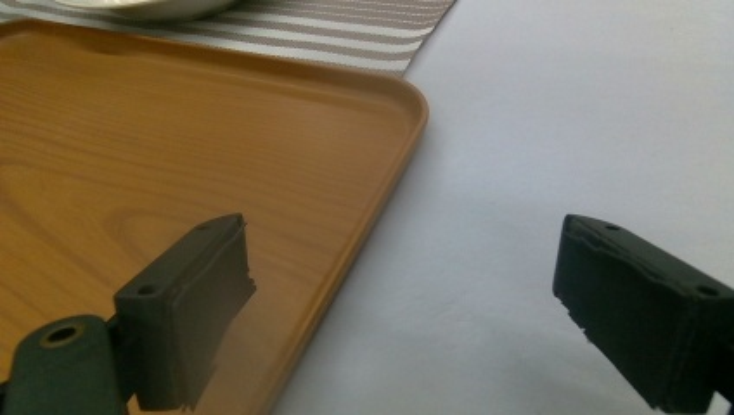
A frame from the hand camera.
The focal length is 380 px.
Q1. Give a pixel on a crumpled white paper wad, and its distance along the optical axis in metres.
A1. There isn't a crumpled white paper wad in this view.

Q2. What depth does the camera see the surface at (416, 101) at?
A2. around 0.191 m

